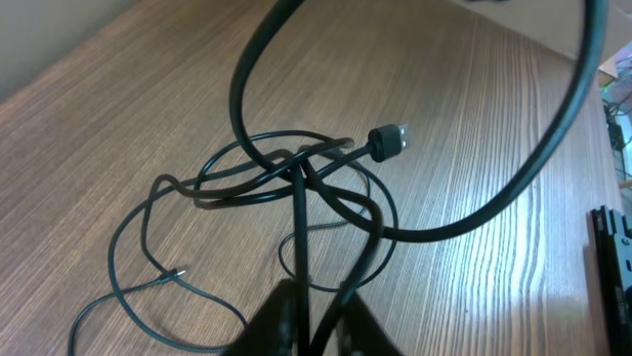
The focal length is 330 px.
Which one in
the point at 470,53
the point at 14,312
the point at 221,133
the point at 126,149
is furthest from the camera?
the point at 470,53

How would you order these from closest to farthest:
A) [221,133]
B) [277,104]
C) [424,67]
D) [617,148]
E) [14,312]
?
[14,312], [221,133], [277,104], [424,67], [617,148]

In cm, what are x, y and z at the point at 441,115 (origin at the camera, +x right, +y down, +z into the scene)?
(19.5, -9.7, 51.0)

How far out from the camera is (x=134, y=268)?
307mm

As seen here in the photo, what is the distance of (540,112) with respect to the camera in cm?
57.5

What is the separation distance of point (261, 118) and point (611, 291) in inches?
19.23

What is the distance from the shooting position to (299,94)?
46.1 centimetres

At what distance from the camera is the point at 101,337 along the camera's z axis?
0.275 metres

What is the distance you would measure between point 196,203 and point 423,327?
0.263 m

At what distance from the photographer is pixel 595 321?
39.4 cm

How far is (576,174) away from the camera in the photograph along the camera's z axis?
51.7 centimetres

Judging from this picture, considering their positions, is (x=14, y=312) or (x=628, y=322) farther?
(x=628, y=322)

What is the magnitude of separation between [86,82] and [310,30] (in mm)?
326

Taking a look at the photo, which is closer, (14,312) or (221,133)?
(14,312)

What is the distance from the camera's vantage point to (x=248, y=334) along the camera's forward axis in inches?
2.46

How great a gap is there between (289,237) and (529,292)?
0.295 m

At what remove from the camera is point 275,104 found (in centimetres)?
44.2

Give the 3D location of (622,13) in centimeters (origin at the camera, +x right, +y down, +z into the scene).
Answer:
(57.7, -30.9, 61.5)

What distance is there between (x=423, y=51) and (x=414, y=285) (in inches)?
16.23

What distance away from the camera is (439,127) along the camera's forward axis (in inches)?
19.46

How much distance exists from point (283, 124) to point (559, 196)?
1.372ft

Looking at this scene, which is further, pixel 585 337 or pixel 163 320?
pixel 585 337

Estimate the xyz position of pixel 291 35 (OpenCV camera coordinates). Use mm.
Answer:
(-38, -223, 518)
